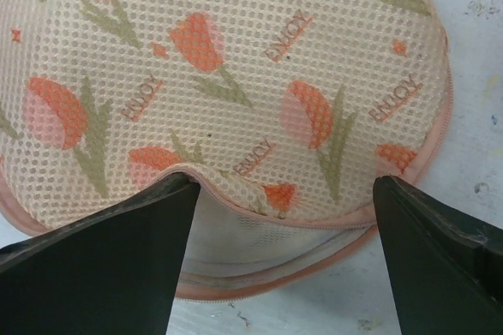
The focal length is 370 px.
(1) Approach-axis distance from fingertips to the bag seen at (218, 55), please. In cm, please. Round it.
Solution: 4 cm
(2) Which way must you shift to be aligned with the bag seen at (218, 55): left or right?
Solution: left
